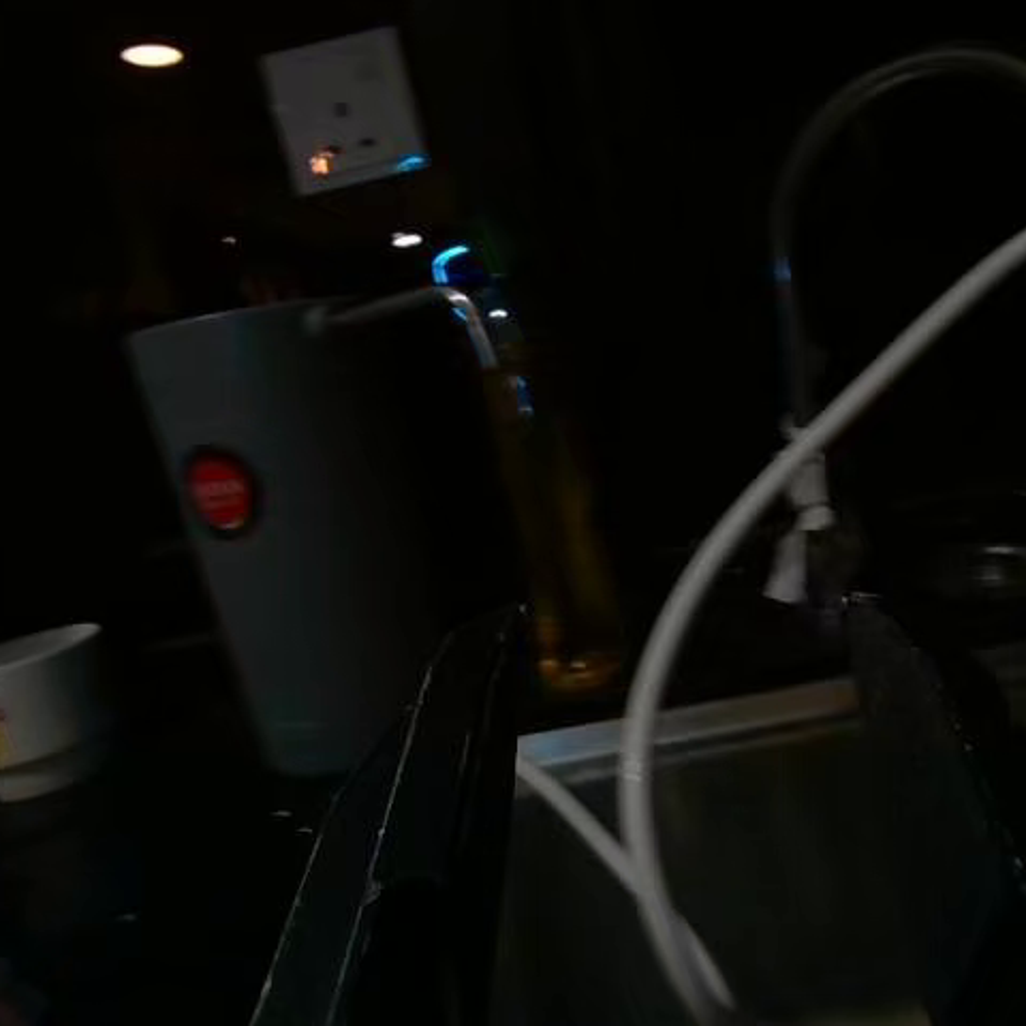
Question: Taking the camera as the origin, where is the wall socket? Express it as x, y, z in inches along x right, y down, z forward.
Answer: (-6.7, -9.3, 20.7)

